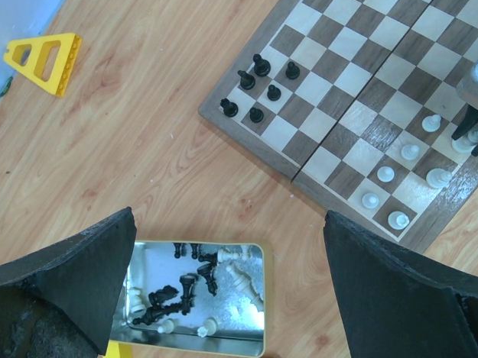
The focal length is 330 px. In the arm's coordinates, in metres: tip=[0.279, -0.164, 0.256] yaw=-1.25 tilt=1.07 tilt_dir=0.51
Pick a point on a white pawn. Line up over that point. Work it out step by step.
White pawn: at (439, 176)
Spot straight below the gripper: (296, 224)
Gap right in the picture ≈ 0.141 m
Gap up in the picture ≈ 0.047 m
Picture right, in the arm's axes = (cos(yaw), sin(yaw)) = (cos(-1.25), sin(-1.25)) = (0.315, -0.949)
Picture up, in the arm's axes = (-sin(yaw), cos(yaw)) = (0.949, 0.315)
Move = gap right · picture right + gap up · picture up = 0.141 · (0.315, -0.949) + 0.047 · (0.949, 0.315) = (0.089, -0.119) m
New position = tip + move = (0.279, -0.164) + (0.089, -0.119) = (0.368, -0.283) m
Length of the move = √(0.089² + (-0.119)²) = 0.149 m
Already lined up (within 0.02 m)? 0.149 ≥ 0.02, so no
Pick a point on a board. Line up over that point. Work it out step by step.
Board: at (385, 48)
Spot straight below the gripper: (296, 224)
Gap right in the picture ≈ 0.100 m
Gap up in the picture ≈ 0.186 m
Picture right, in the arm's axes = (cos(yaw), sin(yaw)) = (cos(-1.25), sin(-1.25)) = (0.315, -0.949)
Picture up, in the arm's axes = (-sin(yaw), cos(yaw)) = (0.949, 0.315)
Move = gap right · picture right + gap up · picture up = 0.100 · (0.315, -0.949) + 0.186 · (0.949, 0.315) = (0.208, -0.036) m
New position = tip + move = (0.279, -0.164) + (0.208, -0.036) = (0.487, -0.200) m
Length of the move = √(0.208² + (-0.036)²) = 0.211 m
Already lined up (within 0.02 m)? 0.211 ≥ 0.02, so no
